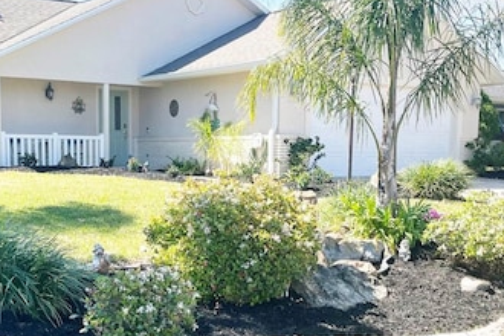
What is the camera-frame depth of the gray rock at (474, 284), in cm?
566.0
